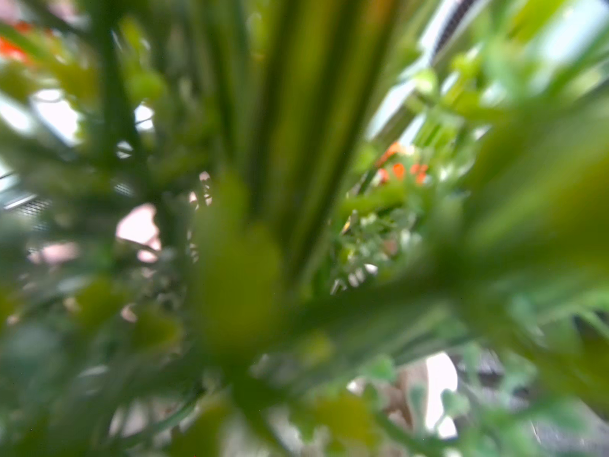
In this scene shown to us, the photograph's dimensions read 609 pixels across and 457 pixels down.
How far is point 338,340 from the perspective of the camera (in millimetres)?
53

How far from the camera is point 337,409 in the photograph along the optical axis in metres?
0.065

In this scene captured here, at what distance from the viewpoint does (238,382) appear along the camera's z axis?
4.8 centimetres

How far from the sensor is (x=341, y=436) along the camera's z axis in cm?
6.7

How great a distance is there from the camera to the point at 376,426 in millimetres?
67

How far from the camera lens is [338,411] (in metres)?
0.066

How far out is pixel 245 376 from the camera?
4.8cm

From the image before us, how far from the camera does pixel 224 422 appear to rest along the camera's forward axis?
0.046 meters

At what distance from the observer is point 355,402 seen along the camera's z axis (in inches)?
2.82
